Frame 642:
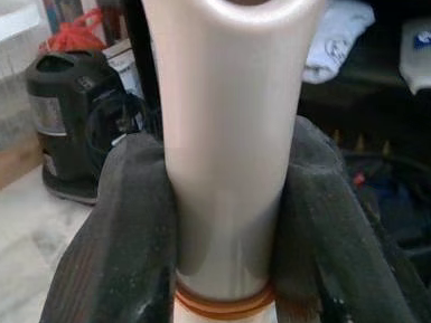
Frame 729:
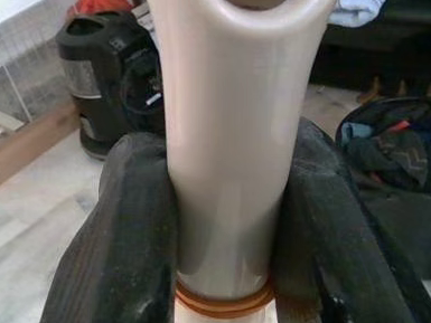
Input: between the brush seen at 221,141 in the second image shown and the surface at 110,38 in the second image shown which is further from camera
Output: the surface at 110,38 in the second image shown
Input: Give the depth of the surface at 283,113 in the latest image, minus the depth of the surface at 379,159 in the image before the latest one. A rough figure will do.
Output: -34 inches
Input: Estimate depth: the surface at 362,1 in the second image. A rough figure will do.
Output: about 33 inches
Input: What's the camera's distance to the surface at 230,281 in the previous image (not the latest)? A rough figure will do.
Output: about 3 inches
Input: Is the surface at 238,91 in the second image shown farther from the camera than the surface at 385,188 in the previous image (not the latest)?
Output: no
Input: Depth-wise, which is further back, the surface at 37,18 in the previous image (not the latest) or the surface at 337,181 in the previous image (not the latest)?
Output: the surface at 37,18 in the previous image (not the latest)
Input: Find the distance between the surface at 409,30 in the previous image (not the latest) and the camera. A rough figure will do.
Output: about 36 inches
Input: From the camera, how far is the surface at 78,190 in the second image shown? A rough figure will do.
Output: about 50 inches
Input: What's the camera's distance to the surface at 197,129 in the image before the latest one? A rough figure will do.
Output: about 3 inches
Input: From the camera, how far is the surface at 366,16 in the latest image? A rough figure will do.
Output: about 33 inches
